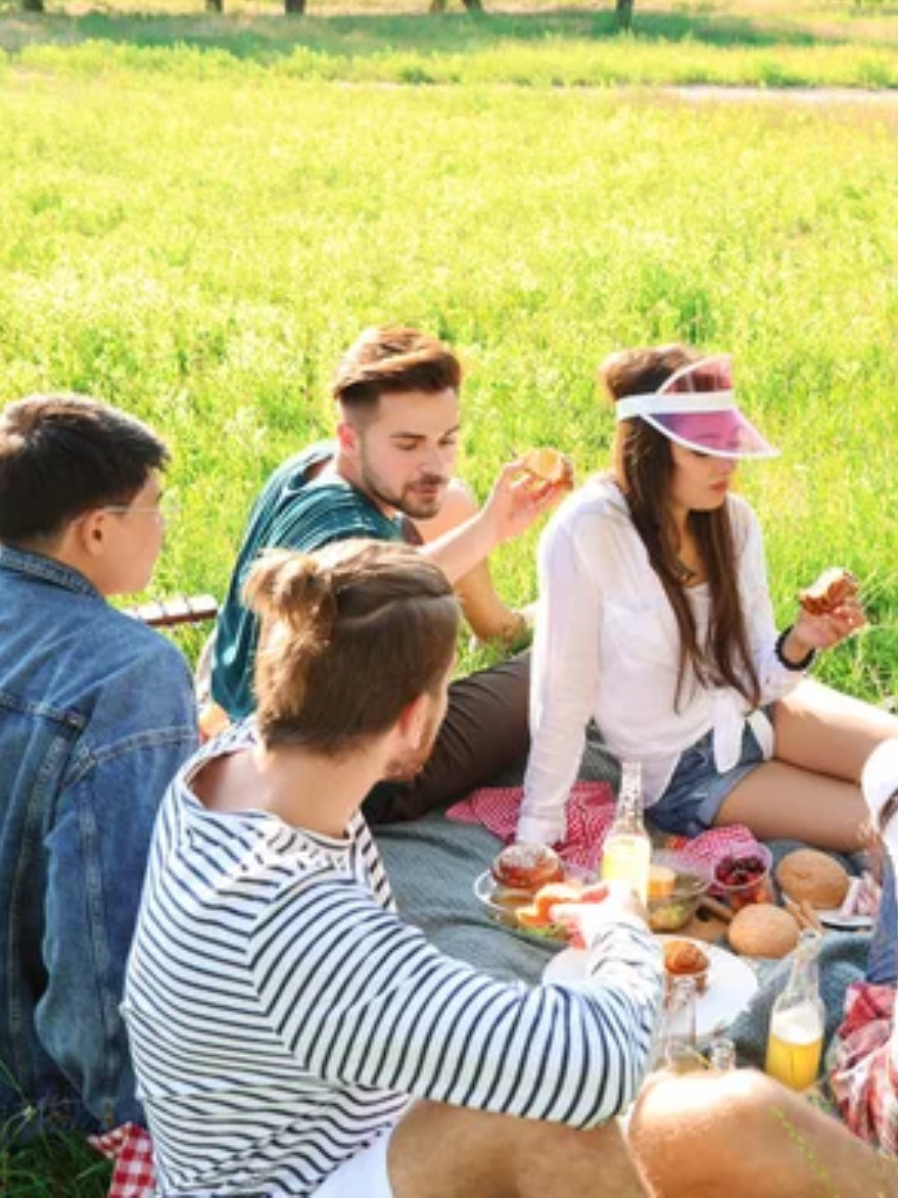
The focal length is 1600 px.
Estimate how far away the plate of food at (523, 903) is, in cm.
416.0
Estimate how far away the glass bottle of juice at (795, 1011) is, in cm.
338.7
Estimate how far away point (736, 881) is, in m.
4.172
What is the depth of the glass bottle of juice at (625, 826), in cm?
384.8
